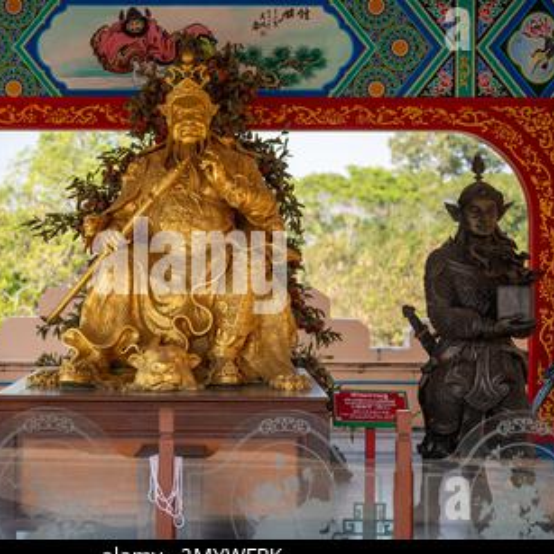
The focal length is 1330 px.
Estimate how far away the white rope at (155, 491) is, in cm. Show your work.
Edge pixels: (176, 456), (178, 529)
True size ≈ 28.5 cm
Size in the image = √((178 - 176)² + (529 - 456)²) = 73 px
Depth = focal length · true size / size in the image = 1330 · 28.5 / 73 = 519.2 cm
